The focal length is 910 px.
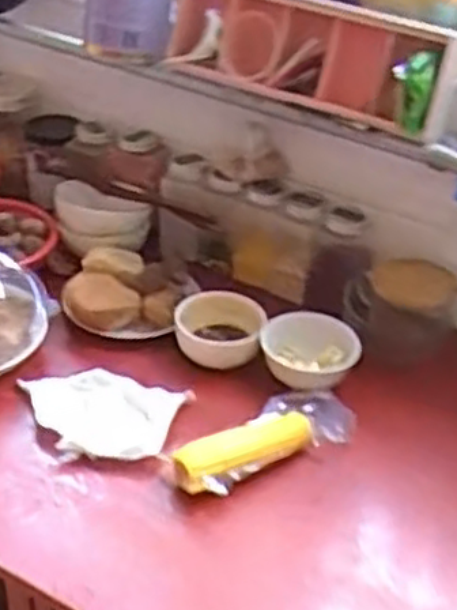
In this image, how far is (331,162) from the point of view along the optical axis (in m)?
1.056

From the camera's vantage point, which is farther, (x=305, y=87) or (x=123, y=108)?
(x=123, y=108)

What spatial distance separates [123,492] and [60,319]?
0.244 m

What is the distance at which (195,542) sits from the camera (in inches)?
33.27

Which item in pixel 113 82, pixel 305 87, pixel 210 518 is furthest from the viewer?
pixel 113 82

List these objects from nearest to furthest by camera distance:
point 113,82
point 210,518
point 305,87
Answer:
point 210,518
point 305,87
point 113,82

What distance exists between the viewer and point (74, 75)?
1175 millimetres

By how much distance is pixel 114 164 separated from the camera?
1241 mm

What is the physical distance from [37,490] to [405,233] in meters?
0.507

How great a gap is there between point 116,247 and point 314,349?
0.297 m

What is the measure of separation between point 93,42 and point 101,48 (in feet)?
0.043

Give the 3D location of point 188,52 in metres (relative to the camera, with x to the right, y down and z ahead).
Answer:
(-0.046, -0.290, 1.052)

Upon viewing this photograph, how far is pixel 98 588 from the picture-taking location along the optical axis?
79.5 cm

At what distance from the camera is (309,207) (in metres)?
1.100

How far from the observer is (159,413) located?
0.987 m

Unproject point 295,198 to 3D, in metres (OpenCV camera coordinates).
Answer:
(0.082, -0.130, 1.106)

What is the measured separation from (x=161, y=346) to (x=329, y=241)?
0.794ft

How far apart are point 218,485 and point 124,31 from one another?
54.8cm

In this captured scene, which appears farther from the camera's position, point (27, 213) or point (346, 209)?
point (27, 213)

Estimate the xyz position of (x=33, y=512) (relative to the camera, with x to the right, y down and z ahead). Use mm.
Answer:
(-183, 195, 856)

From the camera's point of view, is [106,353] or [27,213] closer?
[106,353]

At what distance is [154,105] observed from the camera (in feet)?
3.731

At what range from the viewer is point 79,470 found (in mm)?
914
